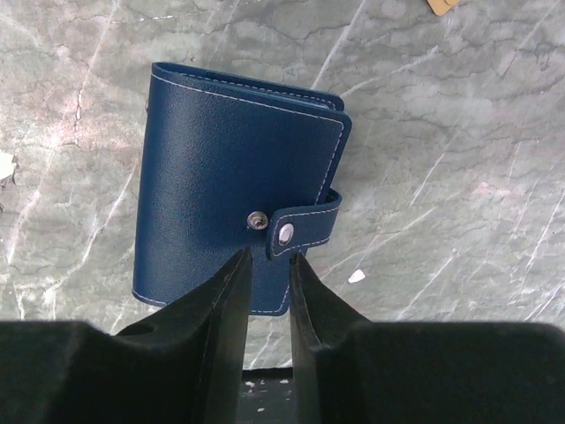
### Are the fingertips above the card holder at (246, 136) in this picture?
no

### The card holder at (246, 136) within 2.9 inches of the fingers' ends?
yes

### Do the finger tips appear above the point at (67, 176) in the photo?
no

